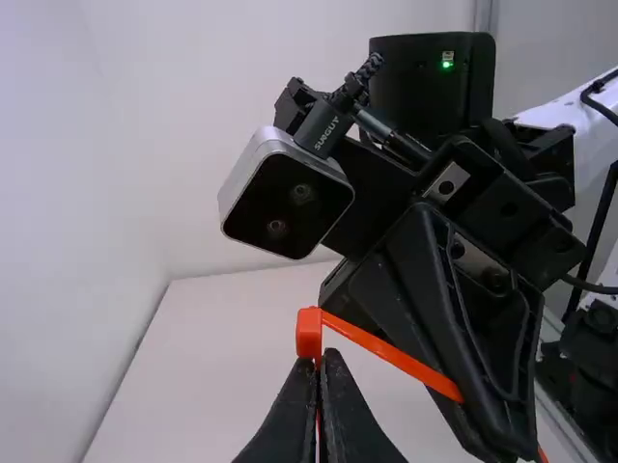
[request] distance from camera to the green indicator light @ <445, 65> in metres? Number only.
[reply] 0.202
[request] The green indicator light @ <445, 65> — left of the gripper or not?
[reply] No
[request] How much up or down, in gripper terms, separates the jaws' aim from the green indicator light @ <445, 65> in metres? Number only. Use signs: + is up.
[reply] 0.066
